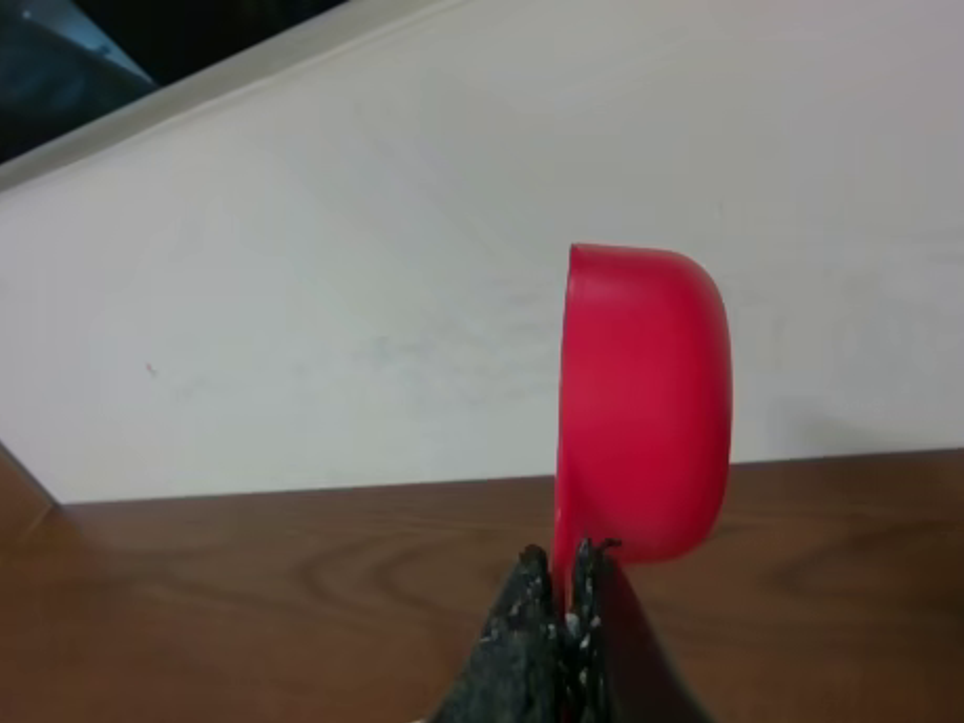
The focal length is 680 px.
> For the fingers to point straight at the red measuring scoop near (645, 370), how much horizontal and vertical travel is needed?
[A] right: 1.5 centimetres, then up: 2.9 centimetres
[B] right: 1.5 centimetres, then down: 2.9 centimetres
[A]
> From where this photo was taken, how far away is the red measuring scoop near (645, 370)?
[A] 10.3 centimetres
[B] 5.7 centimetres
[A]
